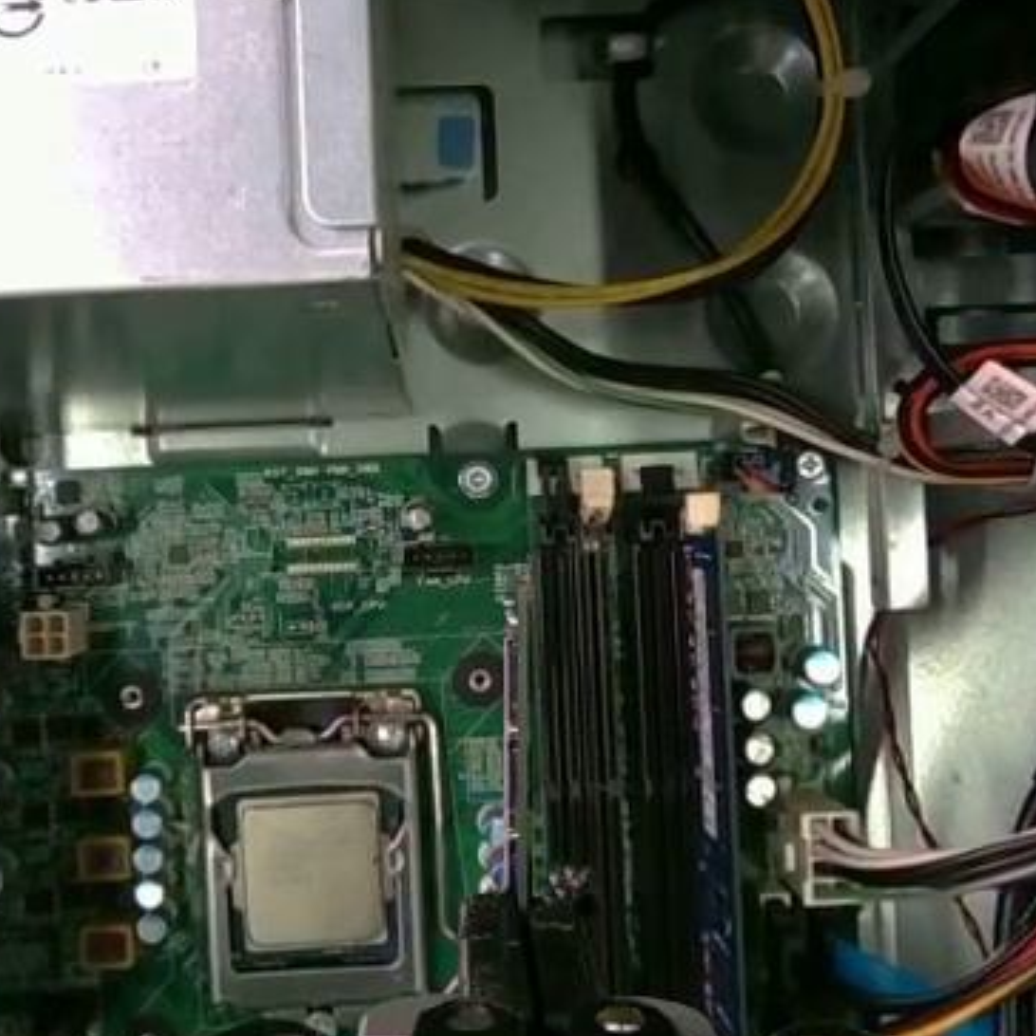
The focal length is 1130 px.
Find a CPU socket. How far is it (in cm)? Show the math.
Pixel: (308, 781)
Opposite edges: (305, 696), (319, 1003)
Apparent span = sqrt((319 - 305)^2 + (1003 - 696)^2) = 307 px
Real span ≈ 6.5 cm
Depth = focal length * real span / apparent span = 1130 * 6.5 / 307 = 23.9 cm
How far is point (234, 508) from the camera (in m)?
0.24
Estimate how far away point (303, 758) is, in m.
0.24
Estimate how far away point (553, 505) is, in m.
0.24
